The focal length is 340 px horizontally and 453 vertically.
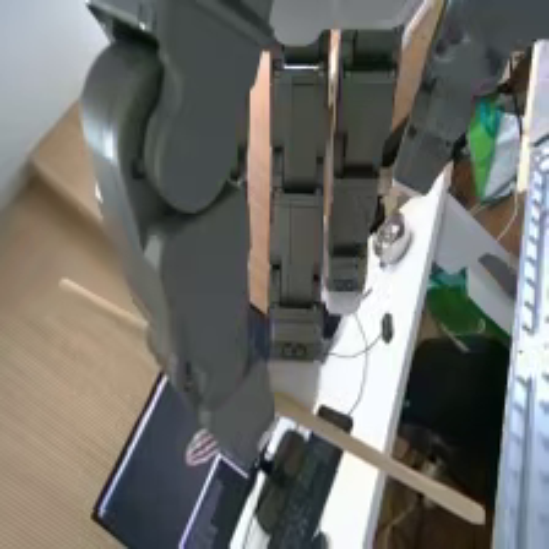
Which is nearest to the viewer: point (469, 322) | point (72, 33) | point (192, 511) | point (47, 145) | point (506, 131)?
point (192, 511)

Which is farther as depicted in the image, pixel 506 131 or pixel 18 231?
pixel 18 231

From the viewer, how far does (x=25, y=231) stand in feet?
7.925

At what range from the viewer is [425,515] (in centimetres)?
133.1

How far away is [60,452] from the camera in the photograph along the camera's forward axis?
7.178ft

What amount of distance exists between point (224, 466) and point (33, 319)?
83.59 inches

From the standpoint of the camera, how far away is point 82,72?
242.6 centimetres

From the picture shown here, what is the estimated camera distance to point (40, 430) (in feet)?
7.163

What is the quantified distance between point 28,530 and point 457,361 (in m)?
2.521

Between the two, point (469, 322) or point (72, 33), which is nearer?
point (469, 322)

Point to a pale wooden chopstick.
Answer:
[398, 471]

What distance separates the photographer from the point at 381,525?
152.7cm

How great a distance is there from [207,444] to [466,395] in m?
0.687

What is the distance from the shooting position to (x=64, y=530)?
2.094m

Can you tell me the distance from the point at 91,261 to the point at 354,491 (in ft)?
8.149

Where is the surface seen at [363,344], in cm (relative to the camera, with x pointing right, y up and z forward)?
(21.9, -13.7, 85.8)

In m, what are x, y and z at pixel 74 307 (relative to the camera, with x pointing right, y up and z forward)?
(-1.472, -0.188, 2.415)

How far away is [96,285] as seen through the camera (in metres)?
2.504
